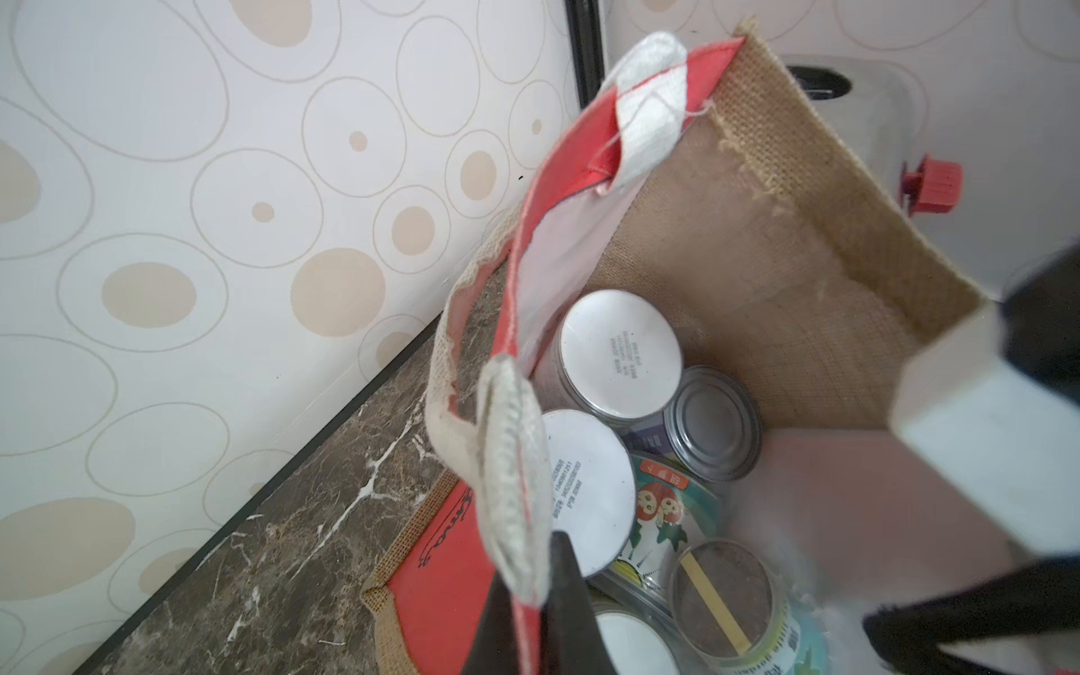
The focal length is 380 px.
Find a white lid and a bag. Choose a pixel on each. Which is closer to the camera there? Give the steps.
White lid: at (616, 343), depth ≈ 24.7 cm
Bag: at (725, 214), depth ≈ 17.7 cm
Comparison: 17.7 < 24.7
Closer to the camera: bag
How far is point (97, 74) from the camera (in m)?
0.254
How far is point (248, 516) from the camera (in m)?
0.431
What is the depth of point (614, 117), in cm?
12.6
